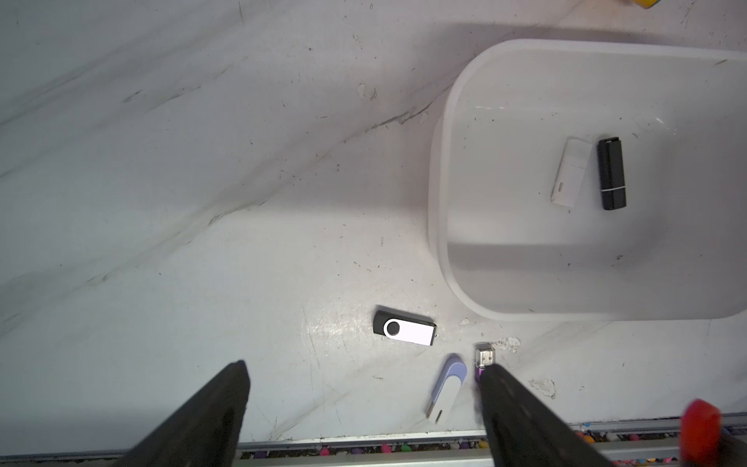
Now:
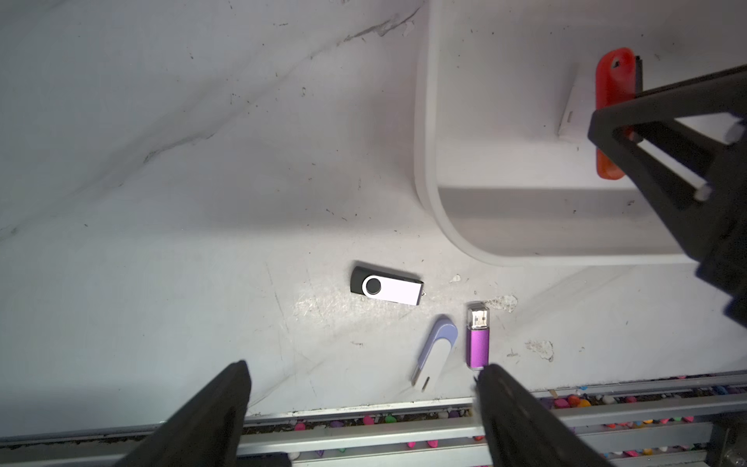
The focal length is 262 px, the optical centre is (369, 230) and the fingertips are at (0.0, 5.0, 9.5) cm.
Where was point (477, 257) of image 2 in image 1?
[479, 312]
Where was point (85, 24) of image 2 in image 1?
[174, 120]
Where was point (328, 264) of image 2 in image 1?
[354, 307]
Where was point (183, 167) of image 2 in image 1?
[239, 228]
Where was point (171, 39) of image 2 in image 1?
[237, 129]
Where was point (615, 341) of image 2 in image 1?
[614, 381]
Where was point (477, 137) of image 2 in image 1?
[481, 203]
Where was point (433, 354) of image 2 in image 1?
[445, 389]
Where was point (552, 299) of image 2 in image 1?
[552, 341]
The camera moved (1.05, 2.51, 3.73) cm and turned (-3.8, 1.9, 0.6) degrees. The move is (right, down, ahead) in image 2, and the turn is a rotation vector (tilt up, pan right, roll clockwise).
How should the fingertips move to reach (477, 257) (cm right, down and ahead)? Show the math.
In image 1: (479, 312)
Lens distortion: small, but non-square pixels can throw off triangulation
Estimated depth ≈ 13.7 cm
Right of the camera = (x − centre x) × depth / focal length = (477 − 369) × 13.7 / 262 = 5.6 cm
Down from the camera = (y − centre y) × depth / focal length = (257 − 230) × 13.7 / 262 = 1.4 cm
From the fingertips = (right, down, depth) − fingertips = (5.6, 1.4, 13.7) − (0.0, 5.0, 9.5) = (5.6, -3.6, 4.2) cm
Is that point where the fingertips would close? no
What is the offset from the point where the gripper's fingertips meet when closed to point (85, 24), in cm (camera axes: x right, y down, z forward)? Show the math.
In image 1: (174, 120)
Lens distortion: small
With the camera's turn undone = (174, 120) rotated by (3.8, -1.9, -0.6) degrees = (152, 98)
Disparity in y = 98 − 24 = 74 px
Pixels from centre = 98 − 230 = -132 px
Depth = (focal length × move down − pixels from centre × move ahead) / disparity = (262 × 2.51 − (-132) × 3.73) / 74 = (657.62 − (-492.36)) / 74 = 1149.98 / 74 = 15.5 cm
Right of the camera ≈ -16.9 cm
Down from the camera ≈ -11.5 cm
From the fingertips = (right, down, depth) − fingertips = (-16.9, -11.5, 15.5) − (0.0, 5.0, 9.5) = (-16.9, -16.5, 6.0) cm
Is that point where the fingertips would close? no
